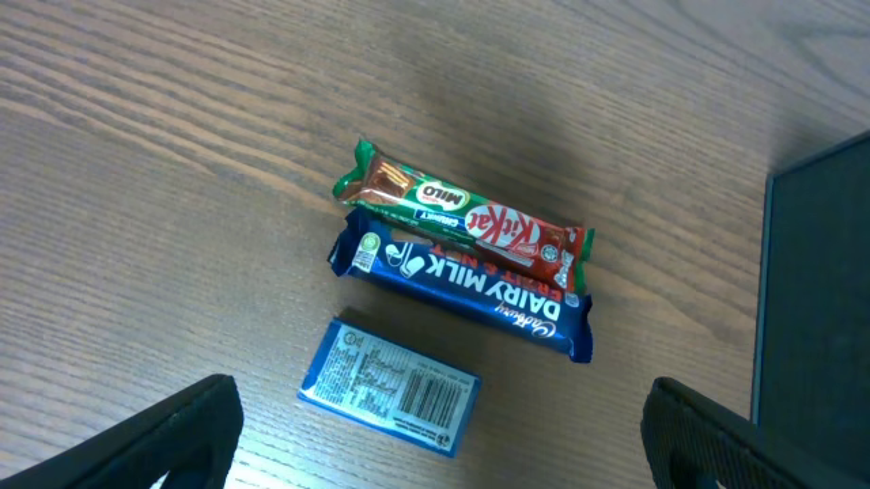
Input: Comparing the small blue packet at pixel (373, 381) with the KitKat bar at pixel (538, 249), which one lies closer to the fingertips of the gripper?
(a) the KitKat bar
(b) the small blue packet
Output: (b) the small blue packet
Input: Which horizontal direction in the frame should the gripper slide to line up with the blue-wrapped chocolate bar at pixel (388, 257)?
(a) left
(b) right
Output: (a) left
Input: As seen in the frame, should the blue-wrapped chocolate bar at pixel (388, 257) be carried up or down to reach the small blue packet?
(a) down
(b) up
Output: (a) down
